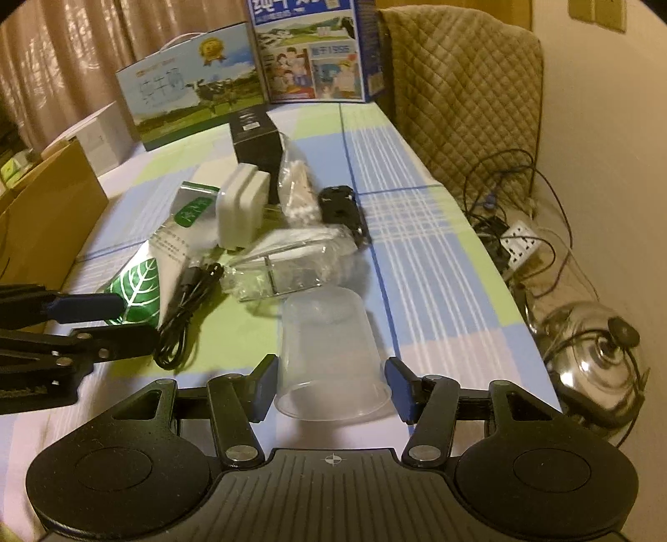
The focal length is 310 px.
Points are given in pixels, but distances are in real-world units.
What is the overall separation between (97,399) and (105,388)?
0.040 feet

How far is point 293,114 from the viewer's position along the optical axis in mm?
501

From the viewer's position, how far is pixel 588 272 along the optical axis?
0.562 metres

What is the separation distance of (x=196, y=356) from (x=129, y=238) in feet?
0.740

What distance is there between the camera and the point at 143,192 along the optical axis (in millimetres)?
400

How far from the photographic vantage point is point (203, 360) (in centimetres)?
20.1

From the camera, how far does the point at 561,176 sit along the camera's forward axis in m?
0.587

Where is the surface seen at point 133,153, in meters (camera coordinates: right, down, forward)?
(-0.457, -0.309, 0.557)

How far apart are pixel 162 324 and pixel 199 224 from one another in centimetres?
10.1

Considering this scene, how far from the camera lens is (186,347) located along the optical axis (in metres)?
0.209

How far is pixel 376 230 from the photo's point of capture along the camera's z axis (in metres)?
0.263

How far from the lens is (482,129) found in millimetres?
612

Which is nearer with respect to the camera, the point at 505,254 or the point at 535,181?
the point at 505,254

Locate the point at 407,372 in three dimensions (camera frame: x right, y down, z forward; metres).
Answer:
(0.028, 0.031, 0.111)

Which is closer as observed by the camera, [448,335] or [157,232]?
[448,335]

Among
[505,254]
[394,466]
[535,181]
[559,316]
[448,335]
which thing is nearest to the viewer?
[394,466]

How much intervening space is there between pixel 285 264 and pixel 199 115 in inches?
19.97

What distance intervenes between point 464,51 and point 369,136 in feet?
1.281

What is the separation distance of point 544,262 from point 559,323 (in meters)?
0.336

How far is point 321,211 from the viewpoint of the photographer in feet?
0.806

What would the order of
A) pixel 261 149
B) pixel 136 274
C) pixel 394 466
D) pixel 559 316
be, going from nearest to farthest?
pixel 394 466 → pixel 136 274 → pixel 261 149 → pixel 559 316

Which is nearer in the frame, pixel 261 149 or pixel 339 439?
pixel 339 439

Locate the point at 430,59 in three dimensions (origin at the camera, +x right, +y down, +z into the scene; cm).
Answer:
(20.5, -48.0, 49.8)
